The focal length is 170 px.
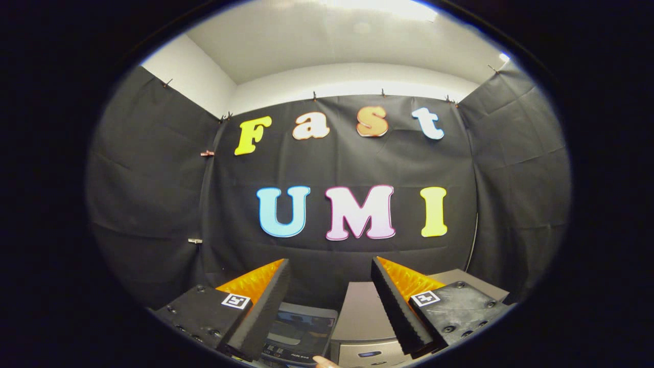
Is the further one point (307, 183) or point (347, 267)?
point (307, 183)

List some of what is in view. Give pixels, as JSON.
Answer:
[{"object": "cloth walls", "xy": [153, 204]}, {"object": "ceiling", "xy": [377, 7]}]

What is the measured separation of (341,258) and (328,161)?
60.2 centimetres

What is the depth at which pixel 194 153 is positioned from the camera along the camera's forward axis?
894mm

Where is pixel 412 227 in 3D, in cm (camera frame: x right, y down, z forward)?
(41.3, 21.6, 76.8)

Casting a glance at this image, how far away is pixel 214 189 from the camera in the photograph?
0.994 meters

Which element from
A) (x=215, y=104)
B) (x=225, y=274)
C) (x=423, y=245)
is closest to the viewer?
(x=423, y=245)

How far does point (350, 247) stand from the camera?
2.605 ft

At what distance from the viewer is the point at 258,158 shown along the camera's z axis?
0.998 meters

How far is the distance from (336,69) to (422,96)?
1.237m

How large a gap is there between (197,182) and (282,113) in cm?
85.5

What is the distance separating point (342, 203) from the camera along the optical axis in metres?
0.852

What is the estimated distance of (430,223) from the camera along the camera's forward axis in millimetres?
753

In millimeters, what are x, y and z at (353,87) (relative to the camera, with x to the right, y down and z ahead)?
(226, -1218, 1395)

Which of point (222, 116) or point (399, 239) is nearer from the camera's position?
point (399, 239)

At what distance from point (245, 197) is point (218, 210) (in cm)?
26.5

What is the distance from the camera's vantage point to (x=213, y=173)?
1033mm

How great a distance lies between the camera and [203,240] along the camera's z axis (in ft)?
2.843
